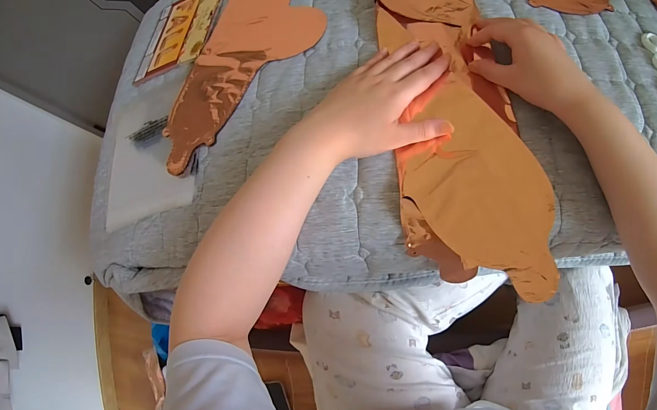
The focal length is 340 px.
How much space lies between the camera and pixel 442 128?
30.7cm

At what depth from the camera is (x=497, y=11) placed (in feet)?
1.086

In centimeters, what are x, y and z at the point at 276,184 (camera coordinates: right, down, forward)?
(-4.6, -1.8, 30.3)

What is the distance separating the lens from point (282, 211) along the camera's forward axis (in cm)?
30.3

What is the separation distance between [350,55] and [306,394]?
63.9cm

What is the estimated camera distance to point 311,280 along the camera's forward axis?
414 mm

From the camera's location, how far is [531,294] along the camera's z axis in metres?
0.240

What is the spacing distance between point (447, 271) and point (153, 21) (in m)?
0.699

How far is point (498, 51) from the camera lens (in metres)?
0.318

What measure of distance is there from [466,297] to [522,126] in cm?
28.7

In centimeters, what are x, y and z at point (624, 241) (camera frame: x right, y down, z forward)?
(27.7, 2.7, 23.1)

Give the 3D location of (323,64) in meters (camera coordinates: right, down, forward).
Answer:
(-0.010, -0.171, 0.389)

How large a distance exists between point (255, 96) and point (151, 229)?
0.221m

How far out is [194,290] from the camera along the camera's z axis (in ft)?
0.999

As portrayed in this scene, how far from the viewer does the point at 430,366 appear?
0.474 meters

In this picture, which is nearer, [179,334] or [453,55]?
[179,334]

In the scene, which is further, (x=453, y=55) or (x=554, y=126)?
(x=453, y=55)

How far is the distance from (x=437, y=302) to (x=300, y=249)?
9.69 inches

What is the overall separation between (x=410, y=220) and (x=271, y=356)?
49.3 cm

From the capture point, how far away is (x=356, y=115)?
317mm
